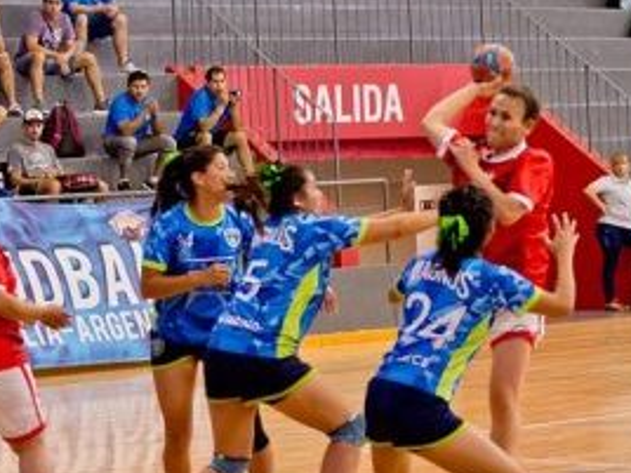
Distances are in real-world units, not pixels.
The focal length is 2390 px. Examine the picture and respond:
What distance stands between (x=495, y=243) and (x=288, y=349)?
1697 millimetres

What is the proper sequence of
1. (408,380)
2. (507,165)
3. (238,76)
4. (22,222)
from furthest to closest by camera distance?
(238,76) > (22,222) > (507,165) > (408,380)

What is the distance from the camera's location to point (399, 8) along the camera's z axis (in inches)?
1202

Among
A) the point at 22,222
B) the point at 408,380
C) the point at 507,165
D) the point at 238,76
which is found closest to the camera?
the point at 408,380

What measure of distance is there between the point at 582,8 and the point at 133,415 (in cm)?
1616

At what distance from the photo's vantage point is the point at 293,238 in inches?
383

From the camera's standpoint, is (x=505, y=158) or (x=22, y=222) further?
(x=22, y=222)

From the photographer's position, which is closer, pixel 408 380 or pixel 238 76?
pixel 408 380

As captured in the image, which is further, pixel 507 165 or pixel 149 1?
pixel 149 1

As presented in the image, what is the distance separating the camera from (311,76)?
90.8ft

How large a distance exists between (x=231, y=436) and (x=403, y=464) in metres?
0.99

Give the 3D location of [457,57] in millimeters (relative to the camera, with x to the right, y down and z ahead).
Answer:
(1790, -2251, 30076)

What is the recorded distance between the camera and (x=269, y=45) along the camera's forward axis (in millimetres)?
28928

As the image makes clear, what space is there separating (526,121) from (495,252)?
0.63 m

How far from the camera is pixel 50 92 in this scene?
85.7ft

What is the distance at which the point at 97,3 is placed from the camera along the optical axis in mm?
27121

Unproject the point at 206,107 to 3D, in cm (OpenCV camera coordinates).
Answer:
(-116, -137, 2517)

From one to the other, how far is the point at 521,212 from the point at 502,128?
67 centimetres

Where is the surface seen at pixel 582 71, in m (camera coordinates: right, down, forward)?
(3.42, -2.11, 30.74)

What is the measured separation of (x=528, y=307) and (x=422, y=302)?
0.40m

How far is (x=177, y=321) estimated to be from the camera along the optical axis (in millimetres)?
10542

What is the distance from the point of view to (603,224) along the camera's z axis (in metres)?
27.6

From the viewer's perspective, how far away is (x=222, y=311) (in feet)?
33.7
